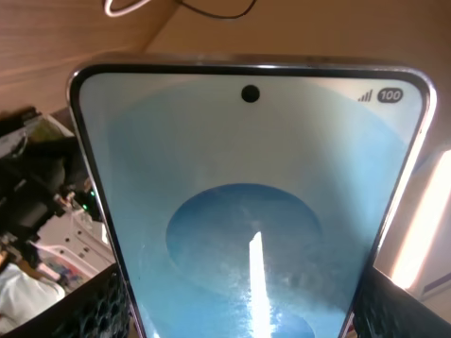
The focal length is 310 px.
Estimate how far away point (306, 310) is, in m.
0.089
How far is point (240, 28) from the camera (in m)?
0.778
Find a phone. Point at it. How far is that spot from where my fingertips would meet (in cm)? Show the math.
Where the fingertips would meet: pixel (240, 278), depth ≈ 9.5 cm
Phone: pixel (250, 152), depth ≈ 6.5 cm
Ahead = object depth - fingertip depth = 6.5 - 9.5 = -3.0 cm
Right of the fingertips ≈ 0.2 cm
Down from the fingertips ≈ -3.8 cm
Straight-line distance = √(ahead² + right² + down²) = √((-3.0)² + 0.2² + (-3.8)²) = 4.8 cm
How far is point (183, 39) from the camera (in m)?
0.809
